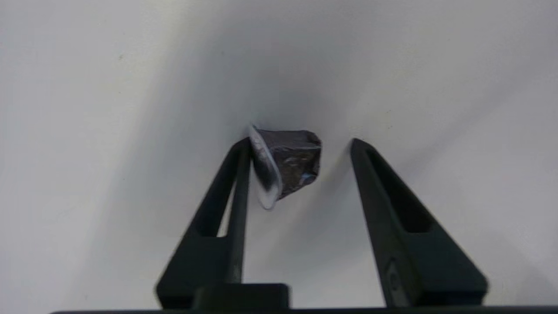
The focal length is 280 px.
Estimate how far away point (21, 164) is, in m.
0.130
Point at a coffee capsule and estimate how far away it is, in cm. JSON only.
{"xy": [285, 164], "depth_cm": 10.8}
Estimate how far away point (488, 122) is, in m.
0.118
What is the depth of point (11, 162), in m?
0.129
